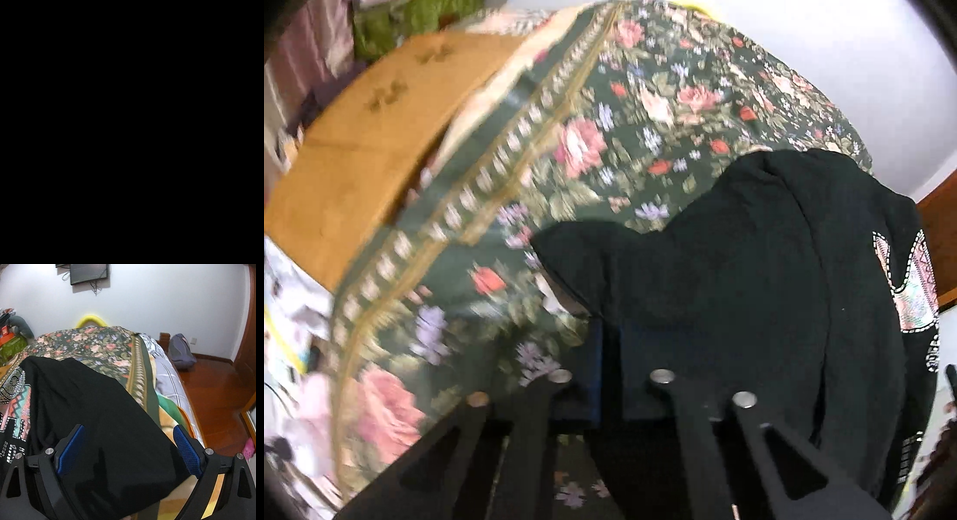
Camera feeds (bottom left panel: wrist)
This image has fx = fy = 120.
- the wooden floor at (217, 392) to pixel (87, 438) dist (cm): 135
- measured depth of the grey backpack at (181, 352) (cm): 111
- depth order the wooden floor at (217, 392) vs pixel (128, 357) - farther: wooden floor at (217, 392)
- line length the grey backpack at (181, 352) to pixel (209, 361) (cm): 76
- camera-to-pixel (198, 377) distance (cm): 121
- camera-nearest of pixel (87, 438) and pixel (209, 361): pixel (87, 438)
- pixel (143, 378) depth value (cm): 31
- pixel (168, 326) camera range (cm): 122
